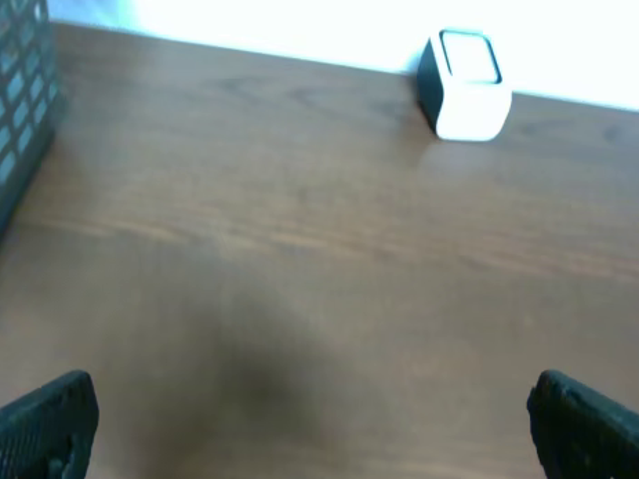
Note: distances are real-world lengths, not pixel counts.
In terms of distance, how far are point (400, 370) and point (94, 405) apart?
0.267m

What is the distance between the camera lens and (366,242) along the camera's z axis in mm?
411

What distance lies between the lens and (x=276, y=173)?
0.449m

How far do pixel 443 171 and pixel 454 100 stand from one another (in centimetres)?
8.2

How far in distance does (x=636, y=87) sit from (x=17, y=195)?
0.815 m

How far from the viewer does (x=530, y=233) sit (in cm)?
45.8

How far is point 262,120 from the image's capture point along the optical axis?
0.503 metres

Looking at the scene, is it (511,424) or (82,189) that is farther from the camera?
(82,189)

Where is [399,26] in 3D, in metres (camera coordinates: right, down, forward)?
(0.105, -0.279, 0.589)

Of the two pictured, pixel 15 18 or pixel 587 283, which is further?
pixel 587 283

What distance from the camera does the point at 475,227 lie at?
45.1cm

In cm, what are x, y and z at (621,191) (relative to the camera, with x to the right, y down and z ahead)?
(36.2, -5.8, 53.9)

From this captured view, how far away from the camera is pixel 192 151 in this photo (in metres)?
0.449

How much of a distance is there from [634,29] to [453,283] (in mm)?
493

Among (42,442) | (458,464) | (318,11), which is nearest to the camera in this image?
(42,442)

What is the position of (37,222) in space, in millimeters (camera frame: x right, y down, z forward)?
(-230, -14, 358)

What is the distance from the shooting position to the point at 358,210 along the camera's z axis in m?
0.436

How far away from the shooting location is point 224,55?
0.581 meters

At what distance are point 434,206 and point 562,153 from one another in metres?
0.235

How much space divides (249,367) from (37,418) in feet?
0.793

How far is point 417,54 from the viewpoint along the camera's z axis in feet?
2.026

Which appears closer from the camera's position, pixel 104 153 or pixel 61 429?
pixel 61 429

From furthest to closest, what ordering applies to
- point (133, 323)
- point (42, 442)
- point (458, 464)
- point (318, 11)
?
point (318, 11) → point (133, 323) → point (458, 464) → point (42, 442)
